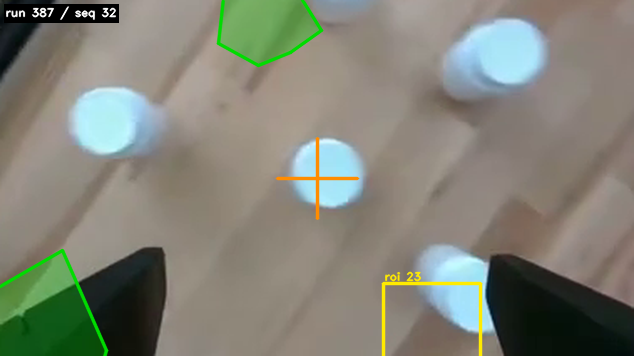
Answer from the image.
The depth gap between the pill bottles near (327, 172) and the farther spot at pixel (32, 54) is 5.4 cm.
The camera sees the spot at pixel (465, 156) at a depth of 36.8 cm.
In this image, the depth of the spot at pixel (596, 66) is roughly 37.2 cm.
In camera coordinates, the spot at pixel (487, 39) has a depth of 29.6 cm.
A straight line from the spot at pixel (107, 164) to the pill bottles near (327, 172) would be 15.6 cm long.
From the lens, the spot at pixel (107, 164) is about 35.0 cm away.
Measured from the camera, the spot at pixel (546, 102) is 37.0 cm away.
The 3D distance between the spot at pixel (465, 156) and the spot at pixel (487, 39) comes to 9.4 cm.
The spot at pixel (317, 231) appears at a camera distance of 36.2 cm.
